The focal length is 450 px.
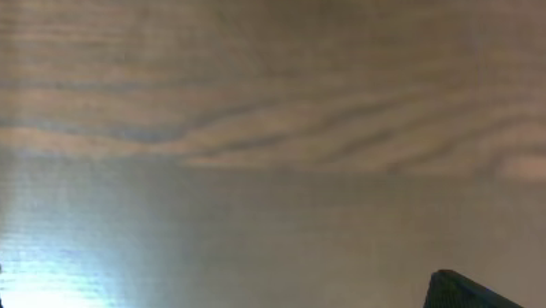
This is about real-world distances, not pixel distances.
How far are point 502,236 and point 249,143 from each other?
19.4cm

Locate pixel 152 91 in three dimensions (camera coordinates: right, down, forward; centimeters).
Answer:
(-8.1, -4.2, 28.8)

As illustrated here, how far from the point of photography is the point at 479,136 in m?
0.336

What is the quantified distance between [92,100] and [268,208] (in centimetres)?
13.9

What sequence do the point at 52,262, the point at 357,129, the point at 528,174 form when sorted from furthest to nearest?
the point at 528,174 > the point at 357,129 > the point at 52,262

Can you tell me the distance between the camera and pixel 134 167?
0.287 m

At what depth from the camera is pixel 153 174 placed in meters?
0.290

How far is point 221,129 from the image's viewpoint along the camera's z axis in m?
0.298

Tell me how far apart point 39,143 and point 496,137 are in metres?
0.316

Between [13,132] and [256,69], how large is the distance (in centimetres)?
16.7

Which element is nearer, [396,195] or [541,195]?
[396,195]

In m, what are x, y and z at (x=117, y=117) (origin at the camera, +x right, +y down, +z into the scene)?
(-0.104, -0.025, 0.284)

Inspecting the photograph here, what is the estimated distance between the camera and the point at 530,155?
1.129 ft

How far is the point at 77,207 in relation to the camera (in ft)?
0.920

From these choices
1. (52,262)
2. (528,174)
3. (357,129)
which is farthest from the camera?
(528,174)

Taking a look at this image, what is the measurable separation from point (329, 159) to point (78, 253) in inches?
7.13

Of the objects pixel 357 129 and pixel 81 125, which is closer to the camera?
pixel 81 125

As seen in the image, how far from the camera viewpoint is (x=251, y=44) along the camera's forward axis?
30.0cm

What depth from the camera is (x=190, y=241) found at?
0.297 metres

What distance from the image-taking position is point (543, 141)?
13.62 inches

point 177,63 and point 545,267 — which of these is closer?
point 177,63

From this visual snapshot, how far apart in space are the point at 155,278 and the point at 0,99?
157 millimetres

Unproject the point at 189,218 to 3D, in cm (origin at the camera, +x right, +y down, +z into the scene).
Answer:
(-5.7, 4.3, 29.6)
